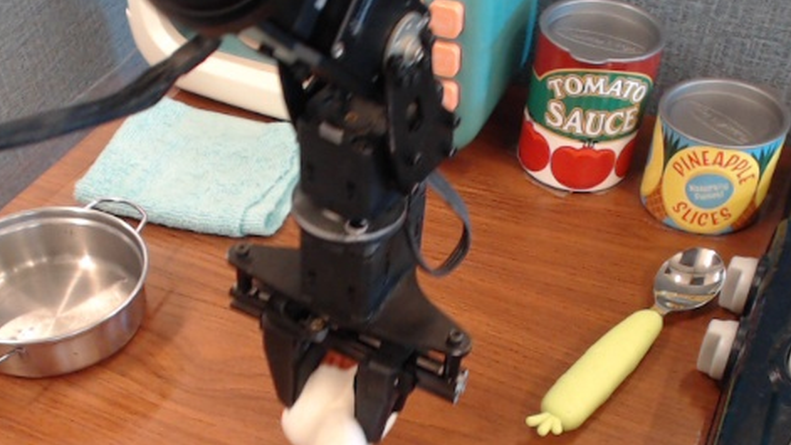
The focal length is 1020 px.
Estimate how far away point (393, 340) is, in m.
0.38
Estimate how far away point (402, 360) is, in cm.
38.1
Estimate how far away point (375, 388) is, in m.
0.39
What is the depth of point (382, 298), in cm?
37.6
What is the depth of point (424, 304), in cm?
38.1
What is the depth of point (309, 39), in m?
0.27
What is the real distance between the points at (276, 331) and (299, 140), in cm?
8.9
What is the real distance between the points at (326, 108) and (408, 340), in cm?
8.9
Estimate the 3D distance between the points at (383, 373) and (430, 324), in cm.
2.5
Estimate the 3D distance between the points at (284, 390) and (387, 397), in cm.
5.3
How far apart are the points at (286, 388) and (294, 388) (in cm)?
0.4
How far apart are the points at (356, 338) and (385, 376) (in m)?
0.02
